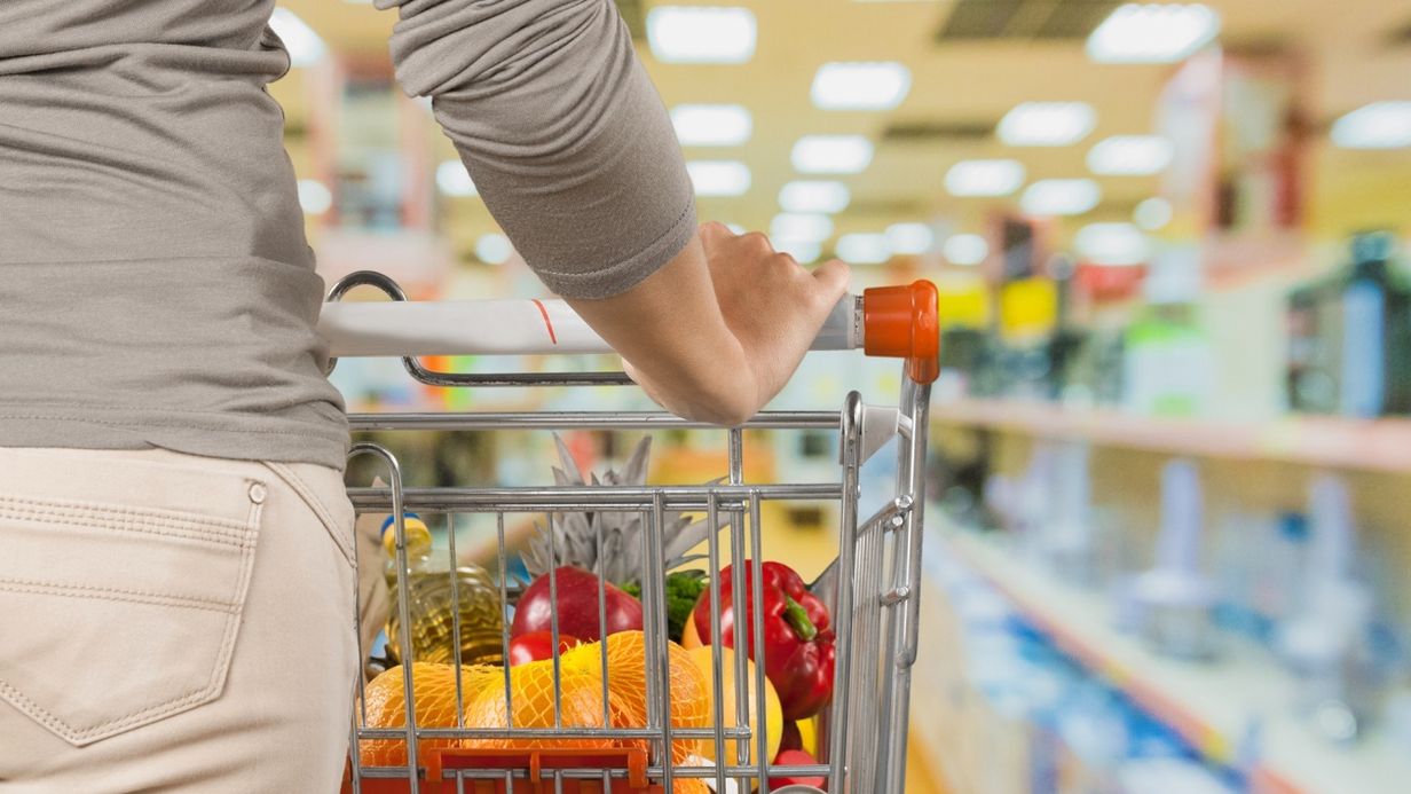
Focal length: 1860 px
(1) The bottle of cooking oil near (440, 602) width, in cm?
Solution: 9.3 cm.
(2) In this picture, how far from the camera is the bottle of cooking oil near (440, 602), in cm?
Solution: 144.8 cm.
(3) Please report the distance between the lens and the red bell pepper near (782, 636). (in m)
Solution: 1.371 m.
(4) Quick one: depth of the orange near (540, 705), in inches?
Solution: 50.7 in.
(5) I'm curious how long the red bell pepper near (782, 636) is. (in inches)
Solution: 4.8 in.
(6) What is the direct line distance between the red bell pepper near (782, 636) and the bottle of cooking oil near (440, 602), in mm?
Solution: 274 mm.
